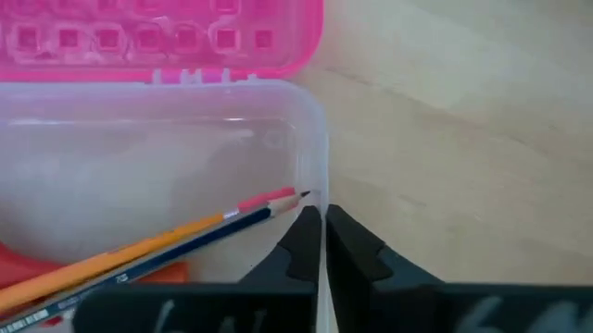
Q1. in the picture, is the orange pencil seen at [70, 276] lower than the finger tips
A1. Yes.

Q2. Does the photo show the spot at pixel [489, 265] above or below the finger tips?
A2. Below.

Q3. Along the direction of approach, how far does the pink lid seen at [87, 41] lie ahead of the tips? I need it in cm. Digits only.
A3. 4.2

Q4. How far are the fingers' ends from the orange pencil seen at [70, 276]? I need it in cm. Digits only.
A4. 8.9

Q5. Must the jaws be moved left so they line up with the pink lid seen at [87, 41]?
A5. Yes.

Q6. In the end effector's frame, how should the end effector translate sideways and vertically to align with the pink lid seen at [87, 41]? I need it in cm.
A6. left 10.0 and up 6.2

